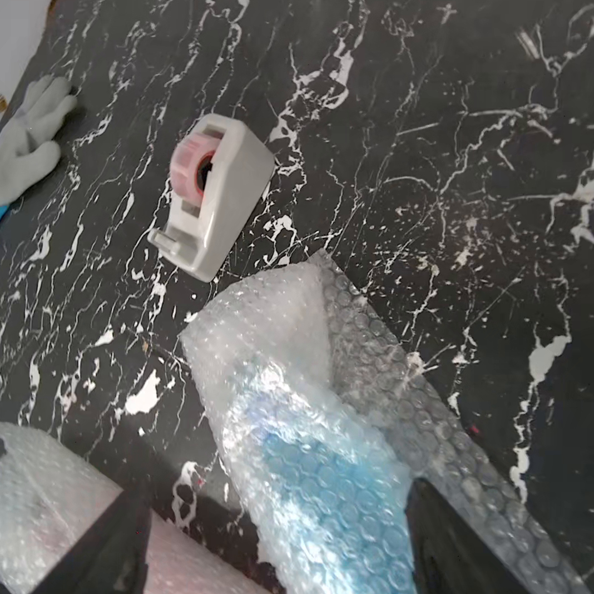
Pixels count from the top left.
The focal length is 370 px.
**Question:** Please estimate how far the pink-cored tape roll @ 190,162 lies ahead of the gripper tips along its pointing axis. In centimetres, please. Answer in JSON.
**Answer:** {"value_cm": 21.8}

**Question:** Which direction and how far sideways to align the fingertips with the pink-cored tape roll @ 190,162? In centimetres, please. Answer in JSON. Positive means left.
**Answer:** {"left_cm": 6.9}

